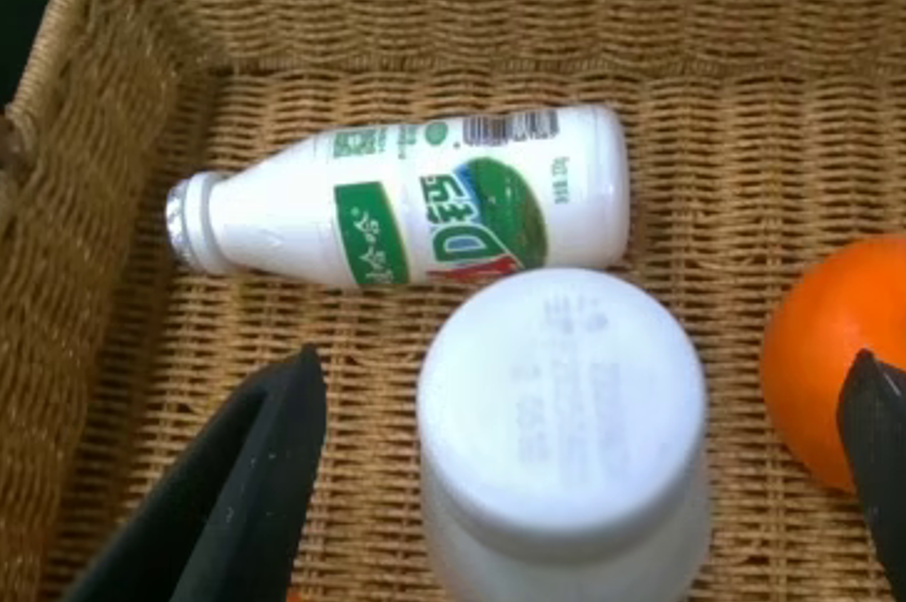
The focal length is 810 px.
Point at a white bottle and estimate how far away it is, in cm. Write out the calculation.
Pixel: (489, 192)
Edge pixels: (167, 220), (626, 184)
Apparent span = √((626 - 167)² + (220 - 184)²) = 460 px
True span ≈ 14.6 cm
Depth = focal length × true span / apparent span = 810 × 14.6 / 460 = 25.7 cm
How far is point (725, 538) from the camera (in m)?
0.254
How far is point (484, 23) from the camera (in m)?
0.302
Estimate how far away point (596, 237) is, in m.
0.252
